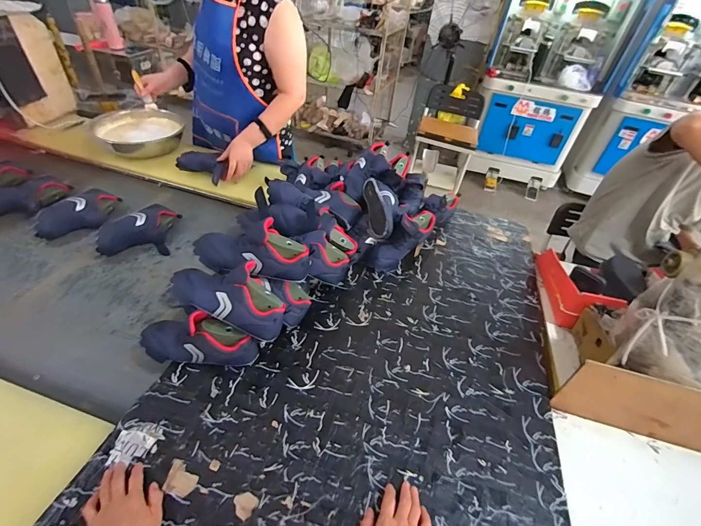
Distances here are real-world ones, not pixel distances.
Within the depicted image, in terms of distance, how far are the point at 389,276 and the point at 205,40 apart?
0.999 m

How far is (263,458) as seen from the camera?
61.9cm

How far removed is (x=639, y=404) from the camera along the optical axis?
68.9cm

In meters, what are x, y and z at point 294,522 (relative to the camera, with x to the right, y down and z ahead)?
(-0.088, 0.410, 0.556)

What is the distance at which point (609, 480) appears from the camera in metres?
0.677

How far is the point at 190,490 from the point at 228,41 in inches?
50.05

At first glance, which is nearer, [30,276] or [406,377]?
[406,377]

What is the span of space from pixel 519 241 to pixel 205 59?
4.048 ft

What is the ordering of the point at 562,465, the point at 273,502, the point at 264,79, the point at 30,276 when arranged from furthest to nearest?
1. the point at 264,79
2. the point at 30,276
3. the point at 562,465
4. the point at 273,502

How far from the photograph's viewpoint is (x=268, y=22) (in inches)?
44.82

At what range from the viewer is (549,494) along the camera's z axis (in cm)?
62.5

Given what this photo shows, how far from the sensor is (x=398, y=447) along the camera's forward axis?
653mm

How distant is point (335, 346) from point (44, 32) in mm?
1760

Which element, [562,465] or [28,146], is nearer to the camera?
[562,465]

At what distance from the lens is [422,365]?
0.794m

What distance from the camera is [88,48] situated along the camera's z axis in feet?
5.842

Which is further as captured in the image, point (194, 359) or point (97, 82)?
point (97, 82)

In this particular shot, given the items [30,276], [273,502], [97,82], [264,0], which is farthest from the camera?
[97,82]

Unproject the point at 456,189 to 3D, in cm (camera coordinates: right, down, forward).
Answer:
(80.3, -55.7, 267.8)

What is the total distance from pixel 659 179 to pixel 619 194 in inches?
4.89

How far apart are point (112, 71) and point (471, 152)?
2185 mm

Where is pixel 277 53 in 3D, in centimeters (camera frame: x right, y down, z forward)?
(-24.5, -70.6, 119.0)

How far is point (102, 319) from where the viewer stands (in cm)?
88.2
